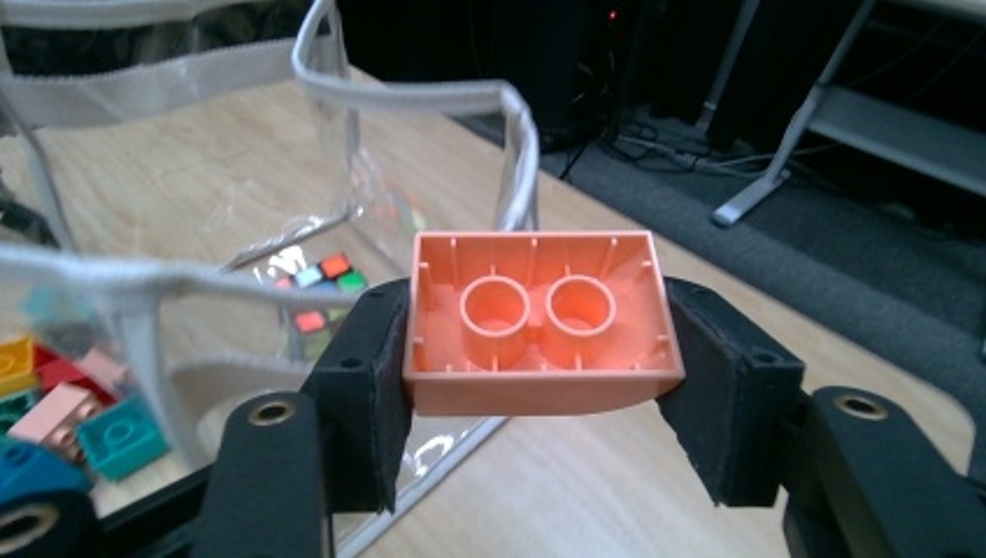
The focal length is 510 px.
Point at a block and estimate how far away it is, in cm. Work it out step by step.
Location: (122, 440)
Endpoints: (105, 413), (137, 470)
Size in pixels = sqrt((137 - 105)^2 + (470 - 413)^2) = 65 px
Real size: about 3.6 cm
Depth = focal length * real size / size in pixels = 510 * 3.6 / 65 = 28.2 cm
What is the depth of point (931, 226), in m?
1.789
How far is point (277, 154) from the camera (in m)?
0.523
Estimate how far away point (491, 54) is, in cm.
168.7
